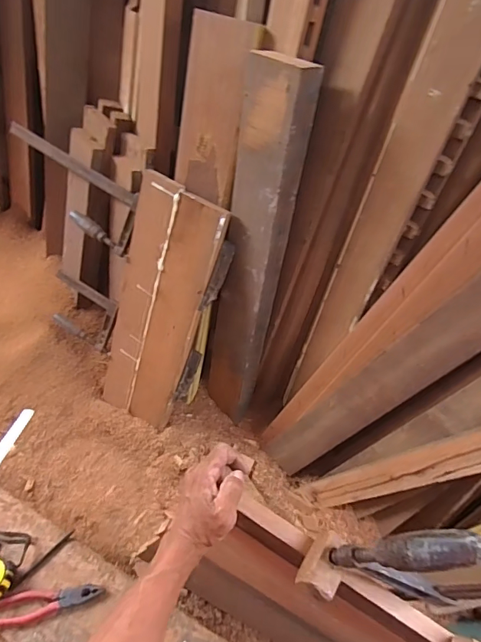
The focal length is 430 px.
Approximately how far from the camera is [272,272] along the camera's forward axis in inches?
38.71

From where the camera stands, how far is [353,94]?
73.8 centimetres

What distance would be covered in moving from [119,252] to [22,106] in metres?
0.629

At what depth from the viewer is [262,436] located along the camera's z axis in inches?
49.73

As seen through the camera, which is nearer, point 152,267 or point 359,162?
point 359,162

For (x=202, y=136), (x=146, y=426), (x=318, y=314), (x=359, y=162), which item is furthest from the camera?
(x=146, y=426)

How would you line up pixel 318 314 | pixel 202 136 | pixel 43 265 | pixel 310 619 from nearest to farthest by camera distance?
pixel 310 619 < pixel 202 136 < pixel 318 314 < pixel 43 265

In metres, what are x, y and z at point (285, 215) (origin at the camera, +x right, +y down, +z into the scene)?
(0.093, -0.218, 0.890)

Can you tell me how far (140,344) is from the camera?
118.0 centimetres

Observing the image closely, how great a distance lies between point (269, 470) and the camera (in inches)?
47.62

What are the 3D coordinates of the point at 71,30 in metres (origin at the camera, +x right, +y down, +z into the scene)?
(-0.412, -0.712, 1.062)

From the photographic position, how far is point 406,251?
80.4cm

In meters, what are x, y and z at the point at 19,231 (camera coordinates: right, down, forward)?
(-0.787, -0.321, 1.564)

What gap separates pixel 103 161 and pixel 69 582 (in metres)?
0.924

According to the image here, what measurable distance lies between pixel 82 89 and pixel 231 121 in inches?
20.18

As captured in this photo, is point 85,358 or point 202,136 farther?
point 85,358

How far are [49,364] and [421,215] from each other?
1094mm

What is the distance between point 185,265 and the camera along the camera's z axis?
3.315 feet

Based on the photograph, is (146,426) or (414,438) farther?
(146,426)

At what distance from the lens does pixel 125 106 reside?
1119 millimetres

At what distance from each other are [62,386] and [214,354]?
1.550ft

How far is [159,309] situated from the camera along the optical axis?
3.639 ft

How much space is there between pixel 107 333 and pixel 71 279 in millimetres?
196
